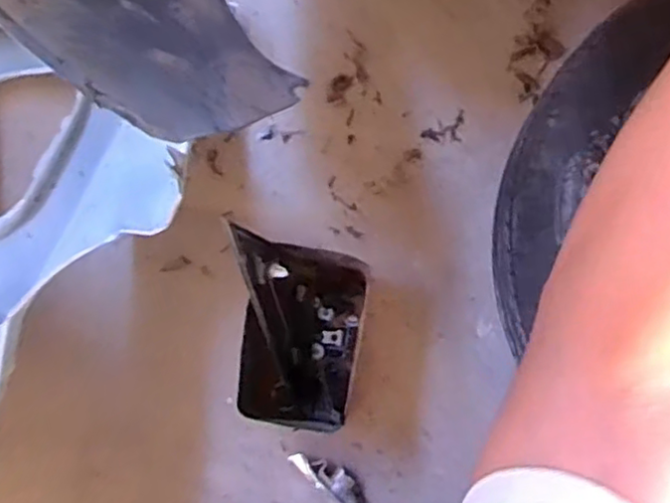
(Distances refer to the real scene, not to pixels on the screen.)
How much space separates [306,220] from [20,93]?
0.388 metres

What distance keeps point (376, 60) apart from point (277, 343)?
38.5 cm

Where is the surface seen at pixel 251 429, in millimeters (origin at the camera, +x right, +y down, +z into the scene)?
(-90, 191, 721)

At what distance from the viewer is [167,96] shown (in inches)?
18.32

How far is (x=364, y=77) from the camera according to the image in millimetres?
790

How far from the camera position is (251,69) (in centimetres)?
50.5

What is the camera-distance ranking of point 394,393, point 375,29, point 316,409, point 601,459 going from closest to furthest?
1. point 601,459
2. point 316,409
3. point 394,393
4. point 375,29

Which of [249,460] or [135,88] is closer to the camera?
[135,88]

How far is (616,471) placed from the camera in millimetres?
226

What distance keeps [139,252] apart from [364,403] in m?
0.302

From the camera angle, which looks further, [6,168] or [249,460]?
[6,168]

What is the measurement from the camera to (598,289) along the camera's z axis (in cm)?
23.2

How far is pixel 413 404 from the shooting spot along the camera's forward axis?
0.746 m

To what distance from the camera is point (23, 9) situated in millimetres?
448

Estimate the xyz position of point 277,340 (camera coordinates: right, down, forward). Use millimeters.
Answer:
(-54, 85, 643)

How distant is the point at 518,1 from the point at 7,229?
624mm

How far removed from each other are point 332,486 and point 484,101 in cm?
46.0

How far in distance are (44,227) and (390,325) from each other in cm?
37.2

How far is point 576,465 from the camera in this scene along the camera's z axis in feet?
0.752

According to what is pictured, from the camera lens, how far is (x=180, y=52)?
49.0 centimetres

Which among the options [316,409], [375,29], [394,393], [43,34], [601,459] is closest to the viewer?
[601,459]

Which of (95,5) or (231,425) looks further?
(231,425)

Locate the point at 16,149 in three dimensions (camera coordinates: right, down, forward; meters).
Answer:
(-0.386, -0.123, 0.816)
